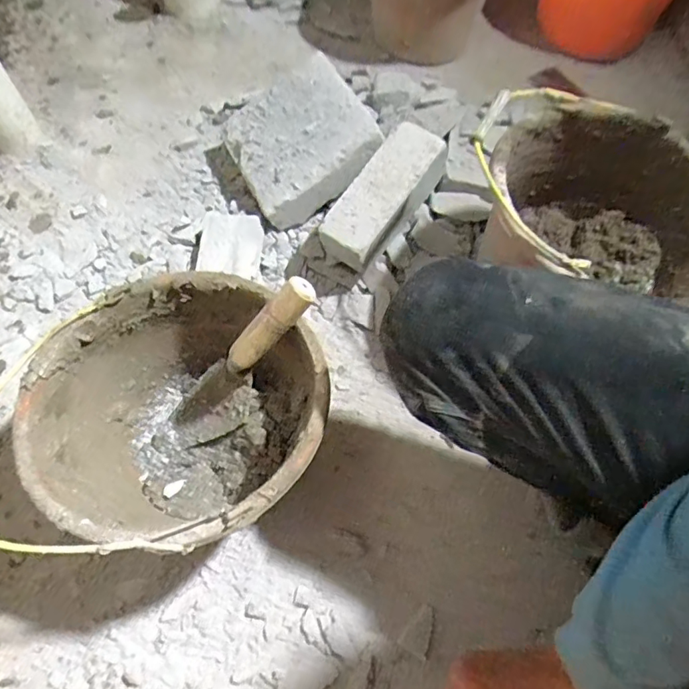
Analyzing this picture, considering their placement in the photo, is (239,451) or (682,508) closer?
(682,508)

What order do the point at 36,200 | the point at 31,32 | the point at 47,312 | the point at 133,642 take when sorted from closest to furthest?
the point at 133,642
the point at 47,312
the point at 36,200
the point at 31,32

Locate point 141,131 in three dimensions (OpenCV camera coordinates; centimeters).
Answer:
(-36.5, -38.2, 91.0)

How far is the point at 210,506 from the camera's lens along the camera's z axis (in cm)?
58.3

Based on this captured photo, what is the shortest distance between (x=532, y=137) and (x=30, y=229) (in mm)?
744

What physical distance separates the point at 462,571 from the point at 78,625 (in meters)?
0.435

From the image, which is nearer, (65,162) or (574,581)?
(574,581)

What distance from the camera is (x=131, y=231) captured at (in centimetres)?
79.1

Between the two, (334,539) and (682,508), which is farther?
(334,539)

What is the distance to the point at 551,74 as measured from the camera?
111.2cm

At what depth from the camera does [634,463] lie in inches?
13.98

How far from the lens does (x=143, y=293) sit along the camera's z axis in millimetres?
522

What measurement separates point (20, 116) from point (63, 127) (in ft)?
0.242

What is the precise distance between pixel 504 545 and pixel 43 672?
52.9cm

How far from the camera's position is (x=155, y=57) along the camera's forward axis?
3.268 feet

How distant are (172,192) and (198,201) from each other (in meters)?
0.056

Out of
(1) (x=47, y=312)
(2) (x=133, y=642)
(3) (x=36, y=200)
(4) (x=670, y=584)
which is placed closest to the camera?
(4) (x=670, y=584)

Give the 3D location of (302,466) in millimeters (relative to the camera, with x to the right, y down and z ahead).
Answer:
(-38, 111, 461)

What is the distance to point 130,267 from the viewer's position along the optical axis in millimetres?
755

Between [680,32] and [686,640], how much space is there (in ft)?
4.265

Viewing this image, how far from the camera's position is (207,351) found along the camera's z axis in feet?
2.077

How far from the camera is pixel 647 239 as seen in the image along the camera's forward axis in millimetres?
654

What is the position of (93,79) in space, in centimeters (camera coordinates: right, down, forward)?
(-47.7, -50.4, 96.6)
